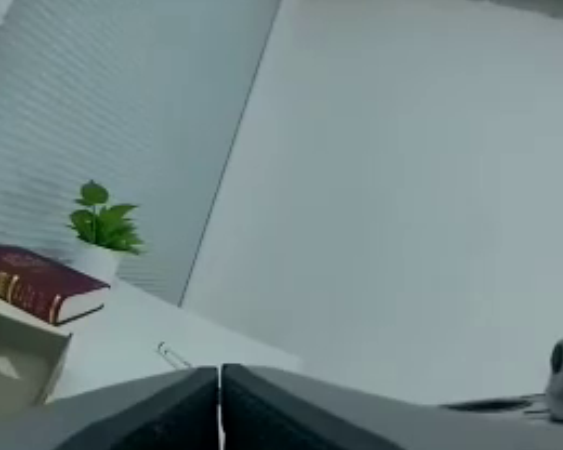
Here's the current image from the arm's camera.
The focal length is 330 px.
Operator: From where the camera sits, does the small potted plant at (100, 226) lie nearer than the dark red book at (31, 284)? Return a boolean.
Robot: false
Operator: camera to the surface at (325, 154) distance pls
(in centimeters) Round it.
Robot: It's 151 cm away.
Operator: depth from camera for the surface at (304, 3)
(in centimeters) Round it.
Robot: The surface at (304, 3) sits about 169 cm away.
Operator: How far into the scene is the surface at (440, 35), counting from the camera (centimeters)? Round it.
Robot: The camera is 158 cm from the surface at (440, 35).
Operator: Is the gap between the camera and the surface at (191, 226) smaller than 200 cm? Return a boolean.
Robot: true
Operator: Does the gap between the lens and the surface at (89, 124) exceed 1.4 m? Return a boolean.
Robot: false
